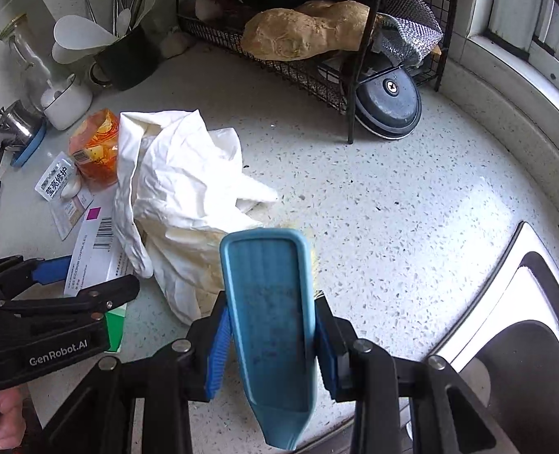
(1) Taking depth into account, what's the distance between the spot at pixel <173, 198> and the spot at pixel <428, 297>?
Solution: 0.168 metres
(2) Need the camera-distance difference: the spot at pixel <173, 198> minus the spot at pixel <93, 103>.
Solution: -0.210 metres
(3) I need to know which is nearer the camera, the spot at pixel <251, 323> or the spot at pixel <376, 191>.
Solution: the spot at pixel <251, 323>
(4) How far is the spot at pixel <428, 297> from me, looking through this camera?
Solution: 0.136 metres
